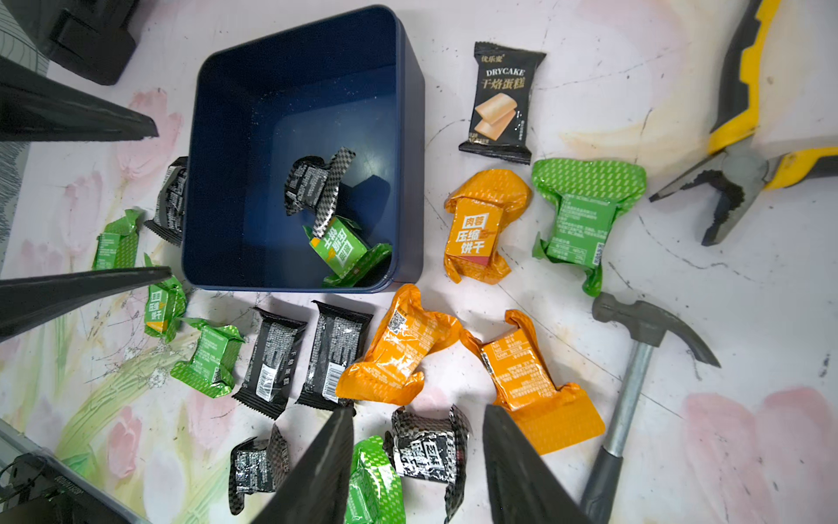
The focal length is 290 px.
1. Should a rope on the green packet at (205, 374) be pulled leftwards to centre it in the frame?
no
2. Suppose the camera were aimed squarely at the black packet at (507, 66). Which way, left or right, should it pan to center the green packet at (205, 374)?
left
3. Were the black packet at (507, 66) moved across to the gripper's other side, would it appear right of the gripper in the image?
no
